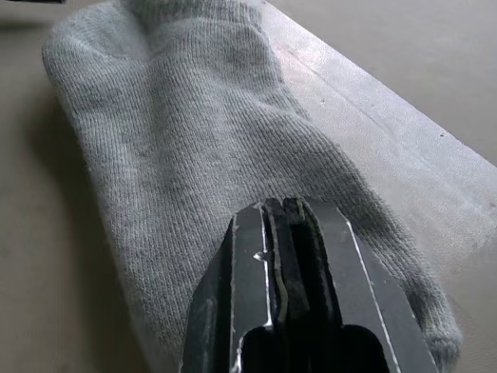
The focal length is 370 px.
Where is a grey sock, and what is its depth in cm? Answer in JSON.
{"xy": [193, 129], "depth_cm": 11.9}
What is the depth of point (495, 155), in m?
0.14
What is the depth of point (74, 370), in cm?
8.7
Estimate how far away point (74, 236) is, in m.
0.11
